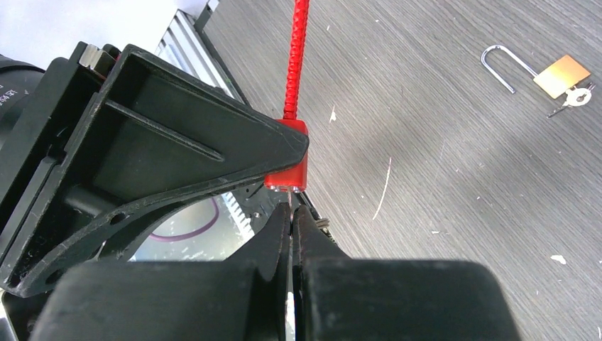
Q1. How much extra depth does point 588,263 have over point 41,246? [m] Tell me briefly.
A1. Close to 0.154 m.

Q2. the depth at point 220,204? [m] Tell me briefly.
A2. Depth: 0.534 m.

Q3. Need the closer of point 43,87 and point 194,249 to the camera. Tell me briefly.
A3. Point 43,87, it seems.

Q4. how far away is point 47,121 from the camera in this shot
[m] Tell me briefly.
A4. Depth: 0.112 m.

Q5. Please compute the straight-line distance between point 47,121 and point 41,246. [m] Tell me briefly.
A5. About 0.046 m apart.

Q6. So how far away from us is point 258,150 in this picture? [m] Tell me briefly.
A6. Roughly 0.128 m from the viewpoint.

